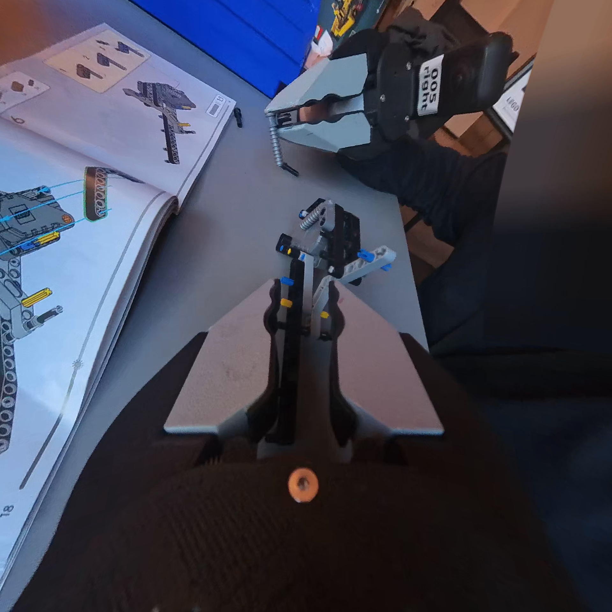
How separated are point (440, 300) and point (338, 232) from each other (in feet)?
0.691

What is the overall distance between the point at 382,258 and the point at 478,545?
11.8cm

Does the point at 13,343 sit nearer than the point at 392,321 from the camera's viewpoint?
Yes

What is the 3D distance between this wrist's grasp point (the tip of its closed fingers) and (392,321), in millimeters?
133

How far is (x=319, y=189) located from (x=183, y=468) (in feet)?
0.983

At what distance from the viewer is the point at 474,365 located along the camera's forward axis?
0.871 ft

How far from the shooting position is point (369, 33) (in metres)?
0.208

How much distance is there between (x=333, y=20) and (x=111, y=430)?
32.81 inches

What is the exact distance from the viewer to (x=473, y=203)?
0.368 meters

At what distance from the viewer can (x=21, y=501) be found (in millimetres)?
91

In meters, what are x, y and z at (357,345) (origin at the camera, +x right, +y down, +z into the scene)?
(0.018, 0.014, 0.089)

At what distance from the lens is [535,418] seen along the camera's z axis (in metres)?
0.208

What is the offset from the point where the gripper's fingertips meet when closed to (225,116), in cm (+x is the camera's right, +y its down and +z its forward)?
(-8.4, -18.3, 11.6)

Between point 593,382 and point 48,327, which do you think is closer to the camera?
point 48,327

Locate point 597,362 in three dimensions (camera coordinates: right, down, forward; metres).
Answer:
(0.230, 0.045, 0.203)

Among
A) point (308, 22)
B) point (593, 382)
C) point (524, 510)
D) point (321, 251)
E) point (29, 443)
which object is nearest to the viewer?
point (524, 510)

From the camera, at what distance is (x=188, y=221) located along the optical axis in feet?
0.611

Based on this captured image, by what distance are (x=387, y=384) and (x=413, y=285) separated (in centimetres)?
25.4

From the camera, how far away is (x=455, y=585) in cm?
3.9

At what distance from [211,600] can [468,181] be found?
475 mm

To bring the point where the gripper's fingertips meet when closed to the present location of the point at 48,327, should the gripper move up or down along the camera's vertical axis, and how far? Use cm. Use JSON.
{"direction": "down", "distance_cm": 2.4}

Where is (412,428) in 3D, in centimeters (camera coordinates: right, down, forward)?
(2.6, 3.0, 6.4)

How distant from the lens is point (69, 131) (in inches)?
6.61

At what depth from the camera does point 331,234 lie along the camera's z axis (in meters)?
0.172

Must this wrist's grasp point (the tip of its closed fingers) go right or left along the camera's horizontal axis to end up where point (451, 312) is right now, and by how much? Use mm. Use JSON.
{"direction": "right", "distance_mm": 172}

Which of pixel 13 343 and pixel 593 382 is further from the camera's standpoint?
pixel 593 382

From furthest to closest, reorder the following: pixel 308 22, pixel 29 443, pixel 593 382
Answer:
pixel 308 22, pixel 593 382, pixel 29 443
